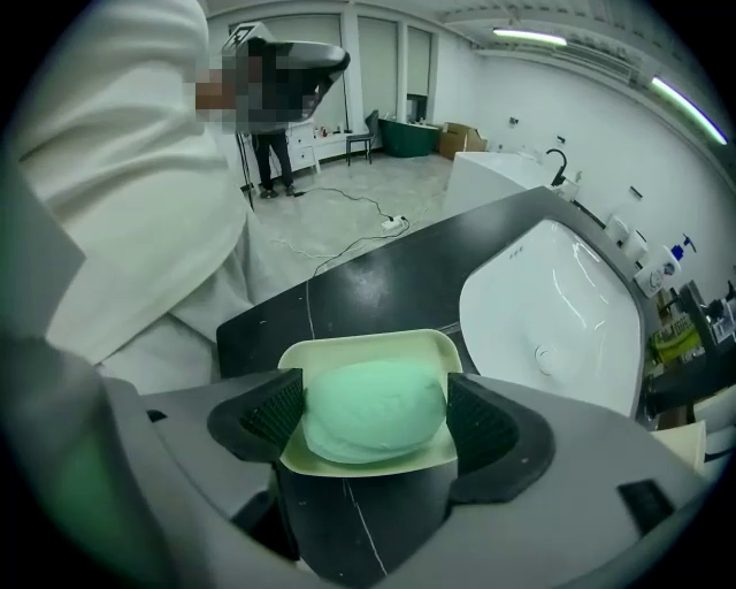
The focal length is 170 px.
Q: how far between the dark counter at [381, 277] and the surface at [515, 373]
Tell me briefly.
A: That's roughly 0.15 meters.
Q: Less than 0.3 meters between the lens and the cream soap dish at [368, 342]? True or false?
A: True.
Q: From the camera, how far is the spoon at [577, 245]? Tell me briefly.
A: I can't tell, because I don't see any spoon.
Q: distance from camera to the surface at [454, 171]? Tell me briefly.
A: Somewhere near 1.21 meters.
